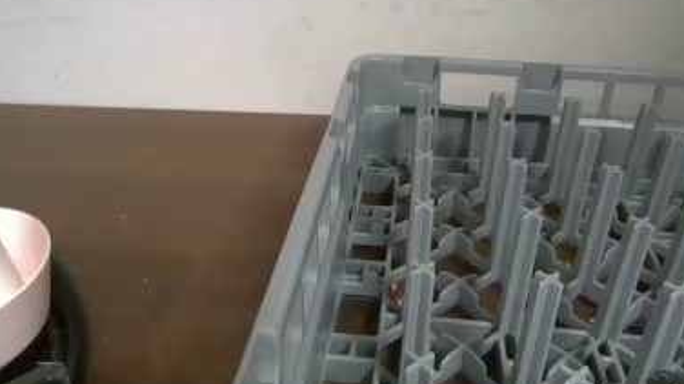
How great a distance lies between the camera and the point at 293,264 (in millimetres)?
239

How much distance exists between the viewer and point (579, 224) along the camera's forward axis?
0.426 metres

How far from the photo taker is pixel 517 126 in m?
0.466

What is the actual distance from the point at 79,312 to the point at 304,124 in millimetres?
306

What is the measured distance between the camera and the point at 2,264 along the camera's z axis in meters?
0.325

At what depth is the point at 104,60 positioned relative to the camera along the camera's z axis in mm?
611

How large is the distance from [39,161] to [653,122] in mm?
511

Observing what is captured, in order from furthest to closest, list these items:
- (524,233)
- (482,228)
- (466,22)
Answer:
(466,22)
(482,228)
(524,233)

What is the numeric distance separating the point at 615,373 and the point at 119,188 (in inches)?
15.28

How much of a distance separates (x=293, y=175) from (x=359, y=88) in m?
0.102

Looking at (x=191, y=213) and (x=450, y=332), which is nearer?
(x=450, y=332)

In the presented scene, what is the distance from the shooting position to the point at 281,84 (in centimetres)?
61.0

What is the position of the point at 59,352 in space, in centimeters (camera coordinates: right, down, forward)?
(-15.5, 8.8, 32.8)

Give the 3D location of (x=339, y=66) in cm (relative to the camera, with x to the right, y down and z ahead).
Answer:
(-0.2, -12.7, 59.6)

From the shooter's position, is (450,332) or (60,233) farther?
(60,233)

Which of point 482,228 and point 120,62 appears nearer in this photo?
point 482,228

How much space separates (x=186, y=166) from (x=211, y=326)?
208 mm

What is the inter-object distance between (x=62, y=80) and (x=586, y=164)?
0.523m

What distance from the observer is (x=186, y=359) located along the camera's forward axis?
33.2 cm

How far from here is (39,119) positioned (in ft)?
1.995

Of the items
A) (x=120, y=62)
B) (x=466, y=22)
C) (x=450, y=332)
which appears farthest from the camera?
(x=120, y=62)

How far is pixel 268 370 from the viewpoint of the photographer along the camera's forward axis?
0.207m

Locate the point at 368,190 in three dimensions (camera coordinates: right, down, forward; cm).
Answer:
(2.1, -0.2, 46.5)
